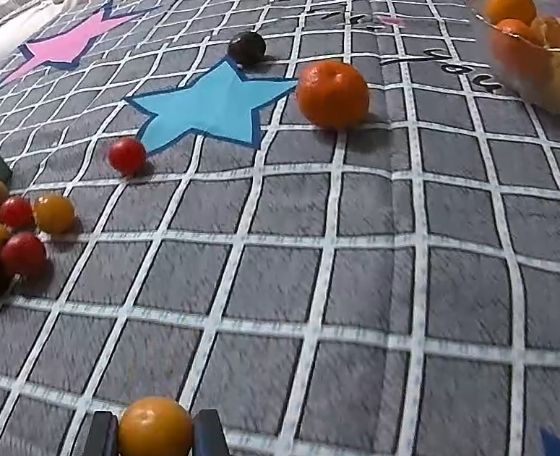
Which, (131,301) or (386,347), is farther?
(131,301)

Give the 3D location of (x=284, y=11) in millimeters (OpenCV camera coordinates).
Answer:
(16, -198, 377)

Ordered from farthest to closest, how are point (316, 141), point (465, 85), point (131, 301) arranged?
point (465, 85) > point (316, 141) > point (131, 301)

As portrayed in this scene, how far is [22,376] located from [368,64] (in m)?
0.274

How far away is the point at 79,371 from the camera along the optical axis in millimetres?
157

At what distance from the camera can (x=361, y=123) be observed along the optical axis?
0.238m

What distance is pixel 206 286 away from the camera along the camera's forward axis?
17.9 cm

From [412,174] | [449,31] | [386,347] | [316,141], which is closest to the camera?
[386,347]

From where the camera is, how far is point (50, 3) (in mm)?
1086

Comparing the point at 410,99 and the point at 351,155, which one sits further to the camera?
the point at 410,99

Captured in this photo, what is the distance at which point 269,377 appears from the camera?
5.76 inches

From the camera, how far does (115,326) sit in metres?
0.171

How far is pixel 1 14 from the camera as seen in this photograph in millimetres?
1441

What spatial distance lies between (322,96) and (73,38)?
0.425 m

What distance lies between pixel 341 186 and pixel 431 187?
0.139ft

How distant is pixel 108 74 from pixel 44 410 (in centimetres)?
30.4

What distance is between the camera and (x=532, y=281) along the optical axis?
157 millimetres

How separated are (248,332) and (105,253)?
0.088 meters

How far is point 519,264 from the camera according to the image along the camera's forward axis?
163 mm

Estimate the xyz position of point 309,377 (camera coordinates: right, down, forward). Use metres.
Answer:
(0.011, 0.049, 0.144)

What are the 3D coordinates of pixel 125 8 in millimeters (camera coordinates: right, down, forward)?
(-181, -303, 523)

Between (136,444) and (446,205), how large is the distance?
0.156 meters

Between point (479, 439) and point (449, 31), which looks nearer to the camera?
point (479, 439)
